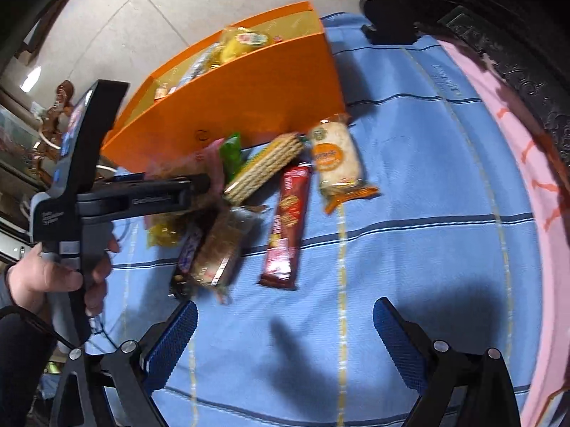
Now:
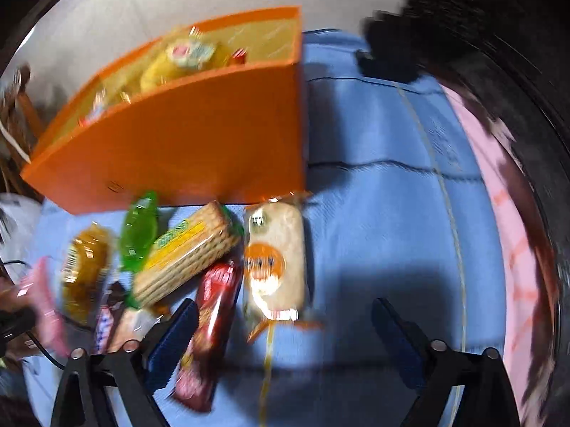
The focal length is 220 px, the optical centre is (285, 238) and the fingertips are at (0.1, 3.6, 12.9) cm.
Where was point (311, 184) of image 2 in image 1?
[350, 115]
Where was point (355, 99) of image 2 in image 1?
[370, 60]
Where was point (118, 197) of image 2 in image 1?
[202, 147]
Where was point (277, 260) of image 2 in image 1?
[336, 151]
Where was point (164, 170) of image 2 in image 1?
[245, 114]
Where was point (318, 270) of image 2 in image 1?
[367, 160]
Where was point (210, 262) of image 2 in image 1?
[288, 161]
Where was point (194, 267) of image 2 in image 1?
[275, 165]
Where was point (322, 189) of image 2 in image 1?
[359, 116]
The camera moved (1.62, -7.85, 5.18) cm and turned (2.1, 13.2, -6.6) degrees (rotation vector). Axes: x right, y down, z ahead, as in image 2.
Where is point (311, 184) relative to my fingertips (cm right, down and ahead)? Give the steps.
Same point in image 1: (350, 115)
Lens distortion: too large to triangulate
Estimated depth ≈ 17.4 cm
Right of the camera = (x − centre x) × depth / focal length = (311 − 285) × 17.4 / 220 = 2.1 cm
Down from the camera = (y − centre y) × depth / focal length = (184 − 238) × 17.4 / 220 = -4.3 cm
Offset = (right, down, depth) − fingertips = (2.1, -4.3, 17.4) − (0.1, 3.6, 12.9) = (2.0, -7.9, 4.5) cm
If I closed now, would that point be between the fingertips? no
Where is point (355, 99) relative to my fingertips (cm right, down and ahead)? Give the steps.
Same point in image 1: (370, 60)
Lens distortion: too large to triangulate
Estimated depth ≈ 21.7 cm
Right of the camera ≈ 8.4 cm
Down from the camera ≈ -16.9 cm
Offset = (right, down, depth) − fingertips = (8.4, -16.9, 21.7) − (0.1, 3.6, 12.9) = (8.3, -20.5, 8.8) cm
If I closed now, would that point be between the fingertips? no
